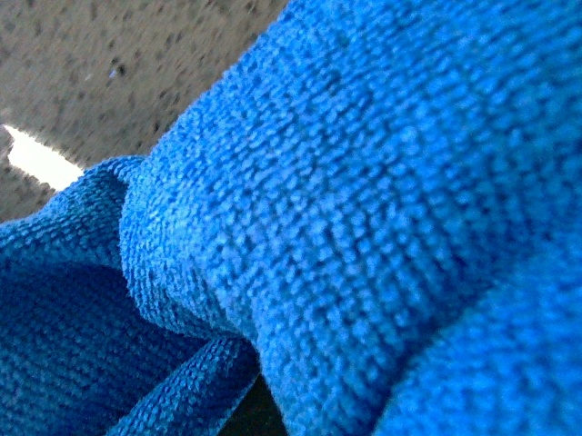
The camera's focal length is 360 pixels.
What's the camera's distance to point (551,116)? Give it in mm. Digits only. 46
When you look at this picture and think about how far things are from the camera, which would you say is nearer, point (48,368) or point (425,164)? point (425,164)
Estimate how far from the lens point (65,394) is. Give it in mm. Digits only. 70
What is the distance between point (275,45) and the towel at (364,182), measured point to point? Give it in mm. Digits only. 29
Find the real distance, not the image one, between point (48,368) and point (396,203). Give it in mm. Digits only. 72
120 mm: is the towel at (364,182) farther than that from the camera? No
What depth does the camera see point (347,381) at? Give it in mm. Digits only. 52
